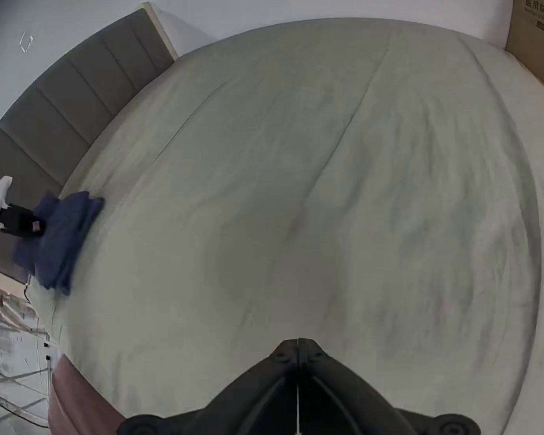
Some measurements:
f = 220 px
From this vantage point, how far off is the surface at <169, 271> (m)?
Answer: 0.196m
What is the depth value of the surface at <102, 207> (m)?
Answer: 0.308m
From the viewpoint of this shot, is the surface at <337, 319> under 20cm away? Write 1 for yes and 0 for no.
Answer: 1
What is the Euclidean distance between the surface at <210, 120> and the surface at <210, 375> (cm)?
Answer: 32.7cm
